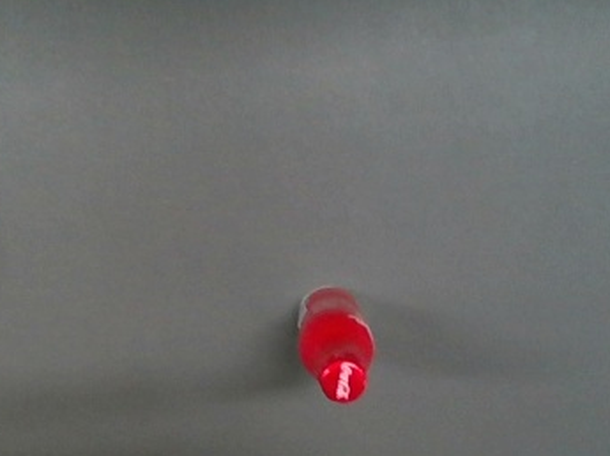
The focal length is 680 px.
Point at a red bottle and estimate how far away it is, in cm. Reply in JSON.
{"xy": [336, 340], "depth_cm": 43.9}
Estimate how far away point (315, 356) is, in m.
0.441
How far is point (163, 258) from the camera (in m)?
0.584
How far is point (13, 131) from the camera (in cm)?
56.9
